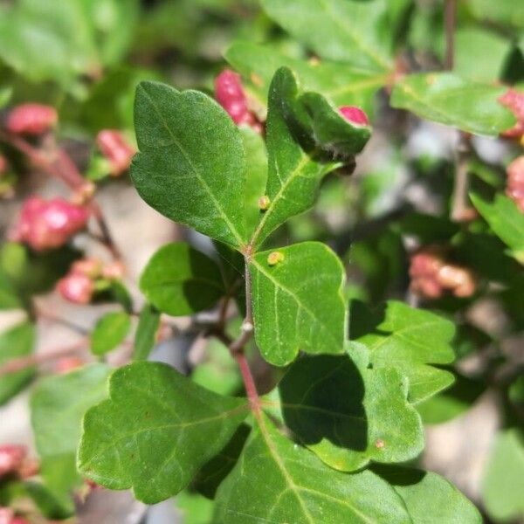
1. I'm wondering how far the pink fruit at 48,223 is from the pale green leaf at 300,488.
About 2.6 inches.
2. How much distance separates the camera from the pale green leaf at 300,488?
About 5.5 inches.
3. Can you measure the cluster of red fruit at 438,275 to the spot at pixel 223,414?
About 1.6 inches.
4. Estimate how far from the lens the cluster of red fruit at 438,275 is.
About 6.7 inches.
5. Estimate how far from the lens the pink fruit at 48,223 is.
About 7.3 inches.
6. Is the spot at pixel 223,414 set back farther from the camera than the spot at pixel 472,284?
No.
